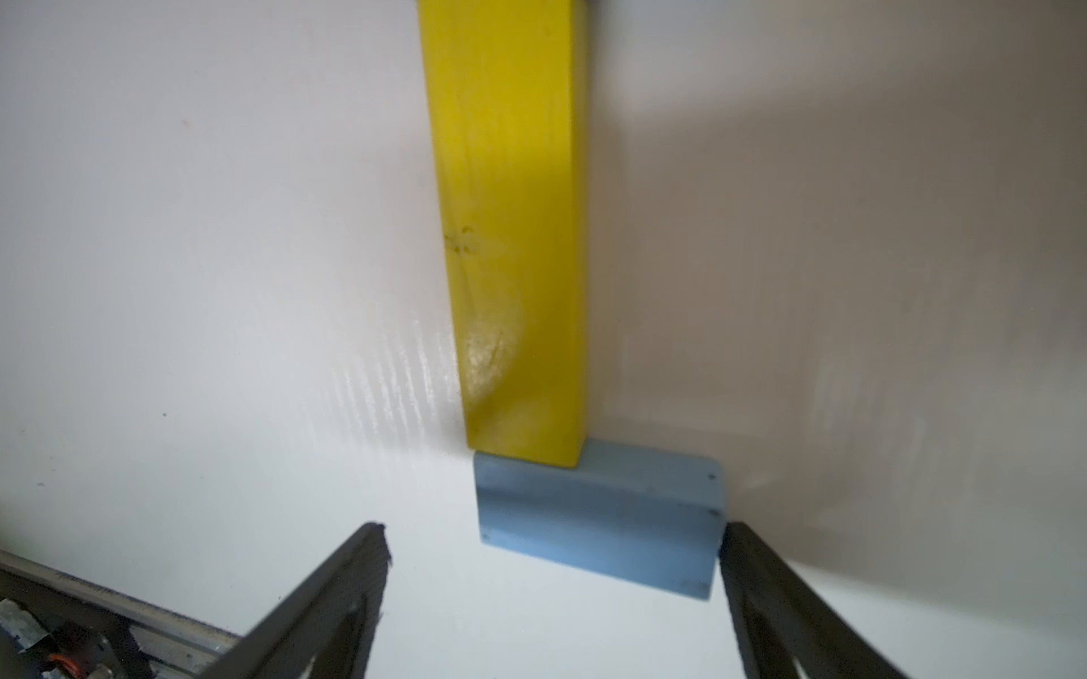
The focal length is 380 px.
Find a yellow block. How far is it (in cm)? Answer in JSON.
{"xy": [504, 50], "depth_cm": 6.9}
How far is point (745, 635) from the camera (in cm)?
8.7
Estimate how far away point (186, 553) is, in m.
0.17
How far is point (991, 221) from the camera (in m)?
0.07
